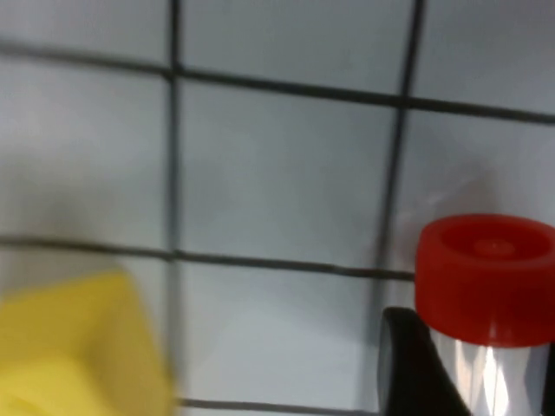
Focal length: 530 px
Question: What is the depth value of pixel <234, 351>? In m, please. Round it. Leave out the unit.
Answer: 0.14

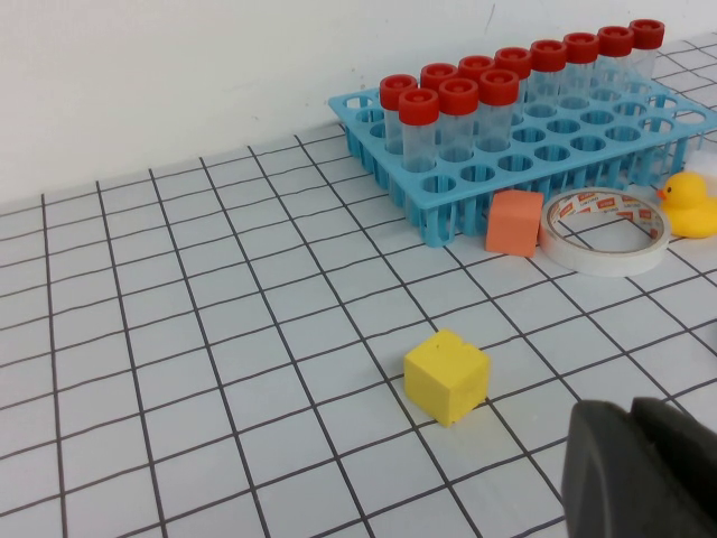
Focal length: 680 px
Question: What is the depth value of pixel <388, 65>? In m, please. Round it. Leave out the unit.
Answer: 0.70

